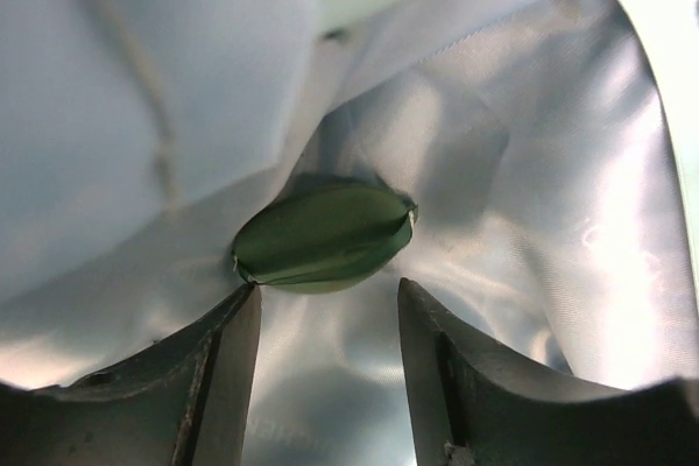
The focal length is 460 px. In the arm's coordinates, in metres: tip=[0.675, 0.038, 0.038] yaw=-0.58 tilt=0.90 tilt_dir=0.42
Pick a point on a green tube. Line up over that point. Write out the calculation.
Green tube: pixel (324, 237)
Going straight down, the gripper lands at: (327, 294)
Gap right in the picture ≈ -0.011 m
Gap up in the picture ≈ 0.022 m
Picture right, in the arm's axes = (cos(yaw), sin(yaw)) = (cos(-0.58), sin(-0.58)) = (0.836, -0.548)
Picture up, in the arm's axes = (-sin(yaw), cos(yaw)) = (0.548, 0.836)
Move = gap right * picture right + gap up * picture up = -0.011 * (0.836, -0.548) + 0.022 * (0.548, 0.836) = (0.003, 0.024) m
Target = tip + move = (0.675, 0.038) + (0.003, 0.024) = (0.678, 0.062) m
Length of the move = sqrt(0.003^2 + 0.024^2) = 0.024 m
Lined up to begin with (within 0.02 m)? 0.024 >= 0.02, so no
